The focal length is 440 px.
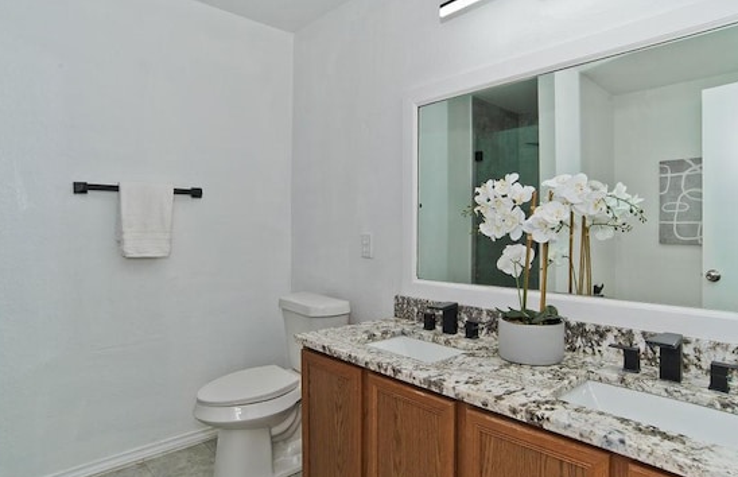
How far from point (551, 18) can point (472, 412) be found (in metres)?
1.29

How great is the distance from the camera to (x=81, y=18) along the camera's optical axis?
2.05 metres

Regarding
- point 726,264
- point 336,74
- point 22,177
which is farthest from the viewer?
point 336,74

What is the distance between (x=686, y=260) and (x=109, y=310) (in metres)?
2.35

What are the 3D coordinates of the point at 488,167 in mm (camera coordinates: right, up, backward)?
(475, 281, -1727)

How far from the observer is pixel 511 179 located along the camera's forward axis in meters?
1.33

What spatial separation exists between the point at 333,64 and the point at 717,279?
1.99 metres

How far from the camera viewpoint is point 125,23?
85.1 inches

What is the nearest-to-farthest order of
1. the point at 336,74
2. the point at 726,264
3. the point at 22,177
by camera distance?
the point at 726,264, the point at 22,177, the point at 336,74

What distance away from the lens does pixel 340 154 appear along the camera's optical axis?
235 centimetres

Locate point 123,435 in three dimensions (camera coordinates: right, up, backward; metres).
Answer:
(-1.19, -0.96, -2.18)

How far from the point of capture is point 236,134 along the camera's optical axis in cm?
254

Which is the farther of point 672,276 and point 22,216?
point 22,216

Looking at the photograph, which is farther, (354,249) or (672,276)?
(354,249)

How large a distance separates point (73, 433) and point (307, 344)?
1306 mm

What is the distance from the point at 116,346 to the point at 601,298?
2135 mm

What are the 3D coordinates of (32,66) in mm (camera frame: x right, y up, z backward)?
(-1460, 748, -1946)

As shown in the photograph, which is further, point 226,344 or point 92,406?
point 226,344

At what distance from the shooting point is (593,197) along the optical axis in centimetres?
124

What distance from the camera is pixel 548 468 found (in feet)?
3.03

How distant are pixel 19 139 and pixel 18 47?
15.4 inches

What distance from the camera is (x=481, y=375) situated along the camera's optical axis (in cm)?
119

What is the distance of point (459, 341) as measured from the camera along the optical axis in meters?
1.55
